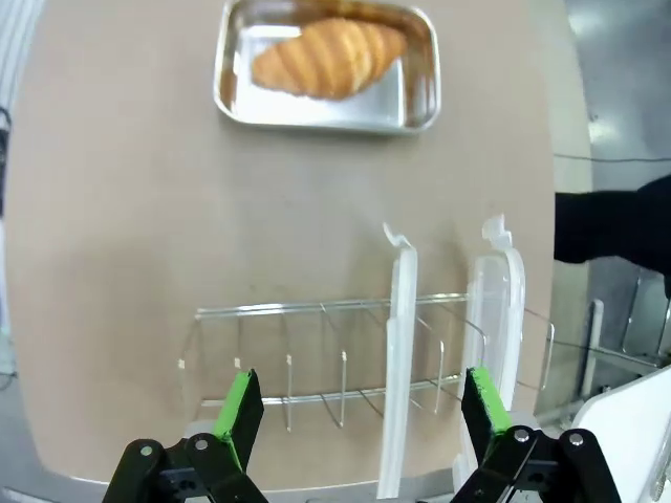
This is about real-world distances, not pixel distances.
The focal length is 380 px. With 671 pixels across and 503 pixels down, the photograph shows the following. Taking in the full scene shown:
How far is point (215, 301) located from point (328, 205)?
13.2 centimetres

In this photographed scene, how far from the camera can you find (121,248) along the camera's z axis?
11.97 inches

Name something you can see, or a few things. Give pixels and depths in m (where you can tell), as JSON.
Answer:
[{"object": "container", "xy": [316, 108], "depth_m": 0.329}, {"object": "lids", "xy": [398, 347]}]

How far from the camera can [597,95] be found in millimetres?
1464

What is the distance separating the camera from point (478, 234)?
37.1 centimetres

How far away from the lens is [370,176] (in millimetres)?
344

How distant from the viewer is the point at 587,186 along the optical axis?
1474 millimetres

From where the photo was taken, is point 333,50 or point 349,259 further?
point 349,259

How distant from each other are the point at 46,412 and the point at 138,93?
337 millimetres

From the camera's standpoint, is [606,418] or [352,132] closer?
[352,132]

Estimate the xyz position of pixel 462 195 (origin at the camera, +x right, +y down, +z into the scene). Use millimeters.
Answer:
(128, -66, 364)

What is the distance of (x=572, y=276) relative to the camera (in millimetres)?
1450

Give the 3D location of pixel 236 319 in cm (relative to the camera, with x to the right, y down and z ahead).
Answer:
(-8.8, 5.1, 32.9)

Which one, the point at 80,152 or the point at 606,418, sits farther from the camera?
the point at 606,418

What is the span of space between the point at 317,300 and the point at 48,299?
0.264 meters

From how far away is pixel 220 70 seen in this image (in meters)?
0.269

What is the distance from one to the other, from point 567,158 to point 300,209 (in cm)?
159.4

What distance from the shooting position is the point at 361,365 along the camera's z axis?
13.99 inches
